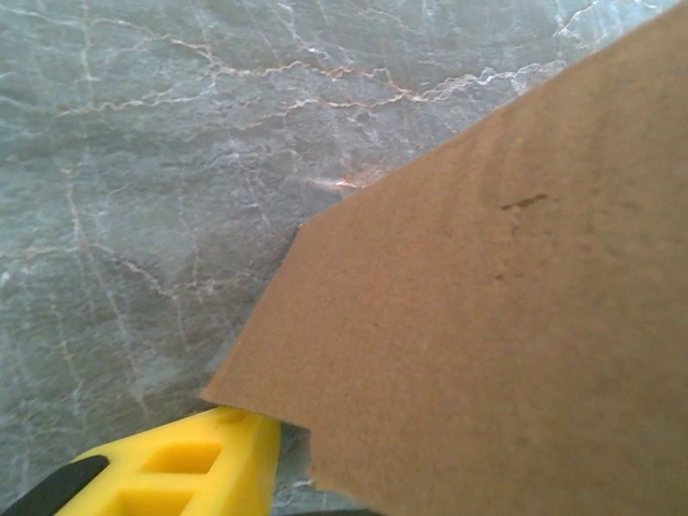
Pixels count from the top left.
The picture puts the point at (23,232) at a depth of three inches.
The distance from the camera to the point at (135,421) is three inches.
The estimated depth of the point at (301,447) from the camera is four inches.
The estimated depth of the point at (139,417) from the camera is four inches.
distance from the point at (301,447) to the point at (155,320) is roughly two inches
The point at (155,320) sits four inches from the camera.
